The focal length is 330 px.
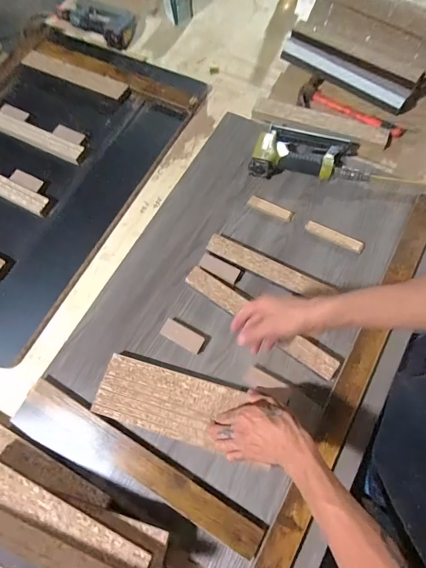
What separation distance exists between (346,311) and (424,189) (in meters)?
0.434

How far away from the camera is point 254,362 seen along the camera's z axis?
0.586m

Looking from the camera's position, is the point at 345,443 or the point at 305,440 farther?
the point at 345,443

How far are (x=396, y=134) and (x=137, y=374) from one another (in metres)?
0.760

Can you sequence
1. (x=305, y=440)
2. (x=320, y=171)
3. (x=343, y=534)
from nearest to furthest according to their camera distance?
1. (x=343, y=534)
2. (x=305, y=440)
3. (x=320, y=171)

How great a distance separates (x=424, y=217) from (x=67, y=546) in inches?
31.07

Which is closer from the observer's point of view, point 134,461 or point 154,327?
point 134,461

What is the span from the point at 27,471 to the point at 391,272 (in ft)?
2.310

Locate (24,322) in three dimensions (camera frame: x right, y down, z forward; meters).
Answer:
(-0.383, 0.079, 0.681)

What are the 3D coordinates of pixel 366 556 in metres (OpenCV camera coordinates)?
(0.152, 0.270, 0.331)

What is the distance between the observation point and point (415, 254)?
620 mm

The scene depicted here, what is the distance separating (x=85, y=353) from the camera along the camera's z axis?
660 mm

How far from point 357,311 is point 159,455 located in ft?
1.257

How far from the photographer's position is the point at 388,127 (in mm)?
764

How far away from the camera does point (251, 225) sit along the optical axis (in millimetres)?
708

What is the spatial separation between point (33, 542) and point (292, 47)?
105.8cm

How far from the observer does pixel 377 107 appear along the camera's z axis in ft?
2.571

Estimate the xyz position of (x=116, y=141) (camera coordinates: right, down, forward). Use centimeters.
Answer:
(-22.0, -32.6, 76.7)

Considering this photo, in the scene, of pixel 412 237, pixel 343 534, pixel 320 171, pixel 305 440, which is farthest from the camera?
pixel 320 171

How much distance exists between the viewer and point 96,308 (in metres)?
0.689

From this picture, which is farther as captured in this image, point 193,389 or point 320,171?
point 320,171

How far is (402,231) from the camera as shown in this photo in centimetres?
62.8

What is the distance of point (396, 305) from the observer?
41.5 cm
